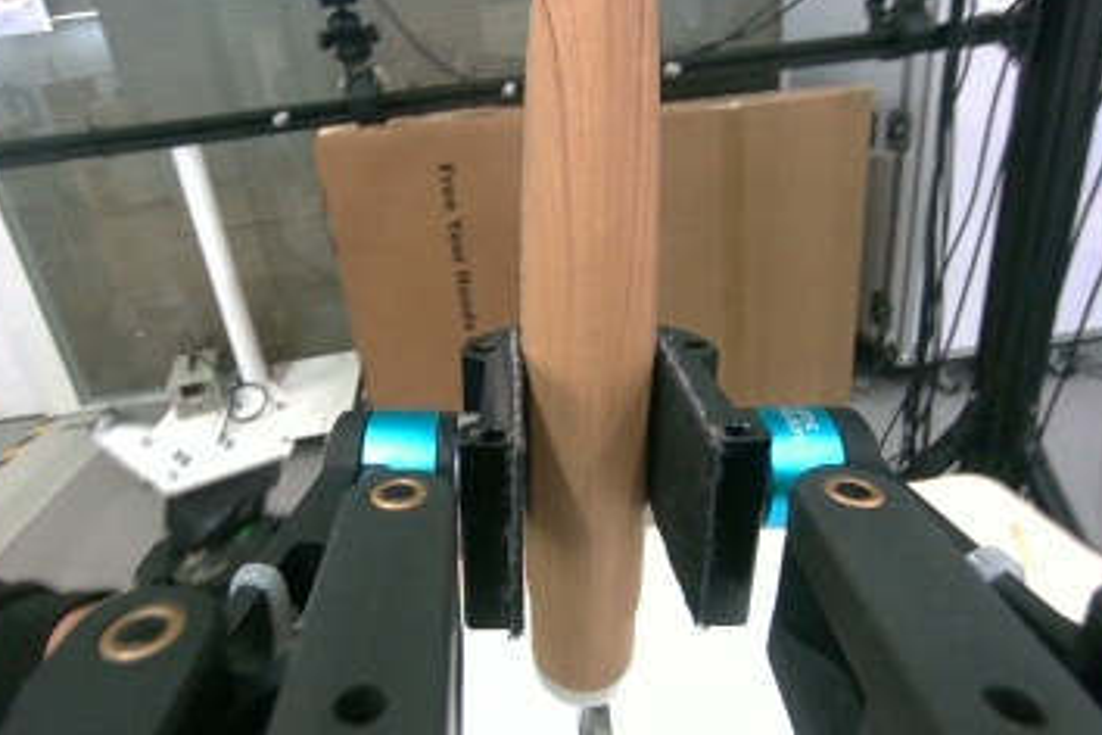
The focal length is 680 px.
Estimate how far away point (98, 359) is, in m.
2.511
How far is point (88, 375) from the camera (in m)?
2.532
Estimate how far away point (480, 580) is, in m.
0.084
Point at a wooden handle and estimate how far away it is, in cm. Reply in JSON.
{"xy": [565, 555], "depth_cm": 10.3}
